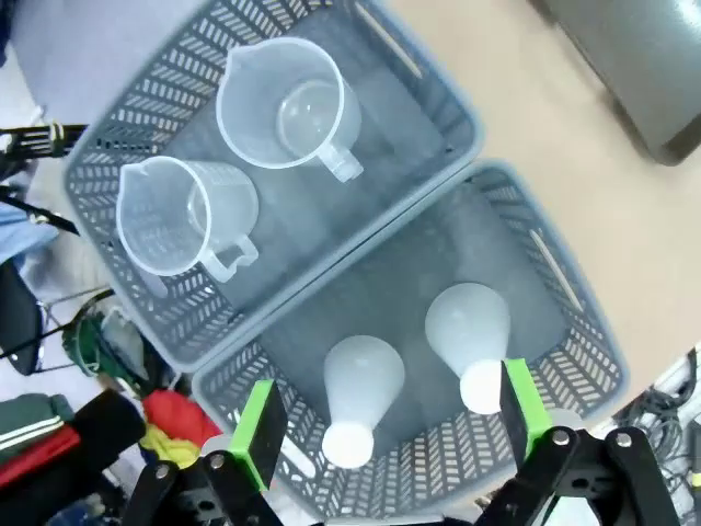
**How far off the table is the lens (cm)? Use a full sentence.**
The lens's height over the table is 38.9 centimeters.

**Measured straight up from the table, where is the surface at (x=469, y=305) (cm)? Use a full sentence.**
Relative to the table, the height of the surface at (x=469, y=305) is 5.4 centimeters.

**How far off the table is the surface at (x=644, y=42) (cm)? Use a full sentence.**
Measured up from the table, the surface at (x=644, y=42) is at 0.0 centimeters.

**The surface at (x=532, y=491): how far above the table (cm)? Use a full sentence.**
Measured up from the table, the surface at (x=532, y=491) is at 32.4 centimeters.

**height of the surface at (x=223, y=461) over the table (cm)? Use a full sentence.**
Relative to the table, the height of the surface at (x=223, y=461) is 31.6 centimeters.

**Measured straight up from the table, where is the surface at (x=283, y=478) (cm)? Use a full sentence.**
The surface at (x=283, y=478) is 12.9 centimeters above the table.

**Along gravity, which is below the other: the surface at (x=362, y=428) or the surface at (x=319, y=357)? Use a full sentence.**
Of the surface at (x=362, y=428) and the surface at (x=319, y=357), the surface at (x=319, y=357) is lower.

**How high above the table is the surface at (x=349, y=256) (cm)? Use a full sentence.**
Relative to the table, the height of the surface at (x=349, y=256) is 13.4 centimeters.

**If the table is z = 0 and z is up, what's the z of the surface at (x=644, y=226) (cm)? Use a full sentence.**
Relative to the table, the height of the surface at (x=644, y=226) is 0.0 centimeters.

